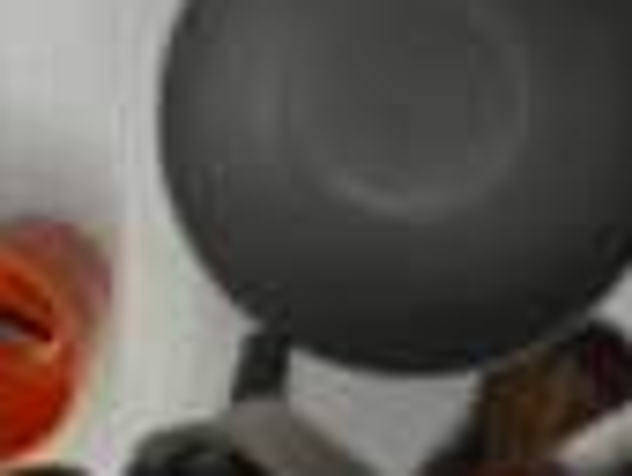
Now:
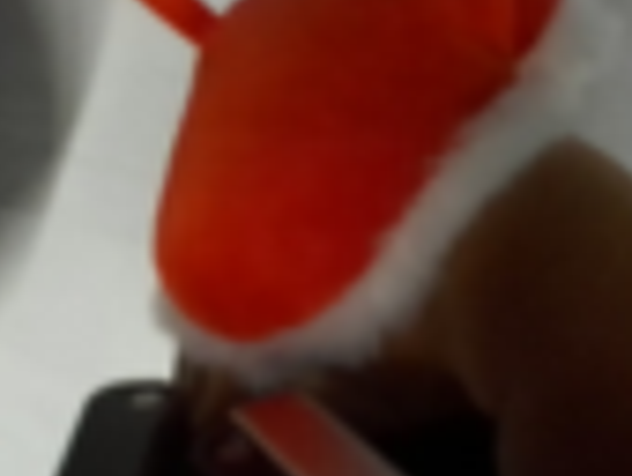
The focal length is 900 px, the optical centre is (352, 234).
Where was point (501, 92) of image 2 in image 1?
out of view
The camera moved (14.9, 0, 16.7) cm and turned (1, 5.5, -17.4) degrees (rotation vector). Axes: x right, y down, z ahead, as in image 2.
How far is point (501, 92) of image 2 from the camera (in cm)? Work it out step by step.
Same point in image 1: out of view, so can't triangulate
Depth ~ 12.4 cm
